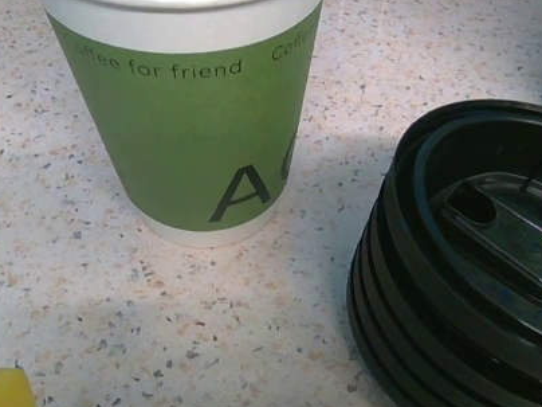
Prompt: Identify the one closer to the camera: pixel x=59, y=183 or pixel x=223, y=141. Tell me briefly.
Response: Looks like pixel x=223, y=141.

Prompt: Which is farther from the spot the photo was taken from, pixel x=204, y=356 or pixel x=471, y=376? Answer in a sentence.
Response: Pixel x=204, y=356, it's more distant.

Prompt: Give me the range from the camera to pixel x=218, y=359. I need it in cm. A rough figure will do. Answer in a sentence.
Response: I'd say 17 centimetres.

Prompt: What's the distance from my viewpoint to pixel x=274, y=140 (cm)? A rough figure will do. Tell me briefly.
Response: Approximately 17 centimetres.

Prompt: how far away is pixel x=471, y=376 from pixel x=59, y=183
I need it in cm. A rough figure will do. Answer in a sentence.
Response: The distance is about 18 centimetres.

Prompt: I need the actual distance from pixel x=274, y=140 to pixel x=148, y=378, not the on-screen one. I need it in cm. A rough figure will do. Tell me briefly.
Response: roughly 9 centimetres

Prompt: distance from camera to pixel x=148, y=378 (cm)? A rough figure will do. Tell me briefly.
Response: Somewhere near 17 centimetres.

